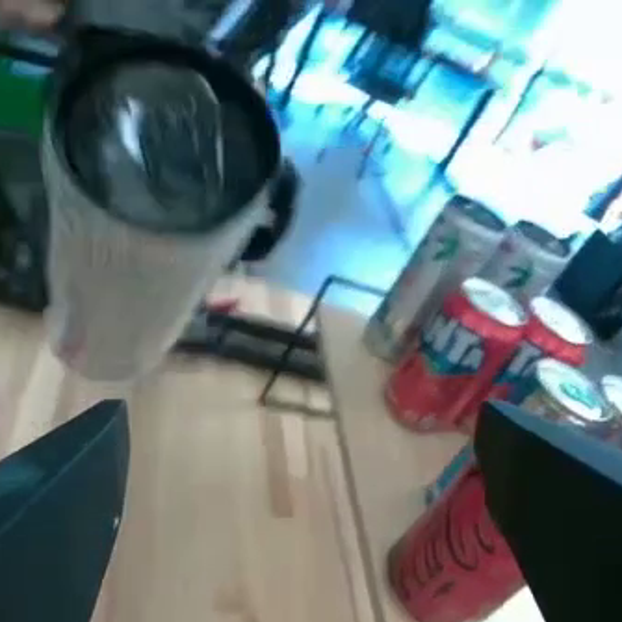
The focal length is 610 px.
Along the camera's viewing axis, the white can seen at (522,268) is 51.0 cm out.
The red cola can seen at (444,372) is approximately 6.4 cm in width.
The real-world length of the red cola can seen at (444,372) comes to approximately 13.3 cm.
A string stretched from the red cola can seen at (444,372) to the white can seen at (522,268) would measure 12.6 cm.
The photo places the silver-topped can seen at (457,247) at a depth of 49.9 cm.
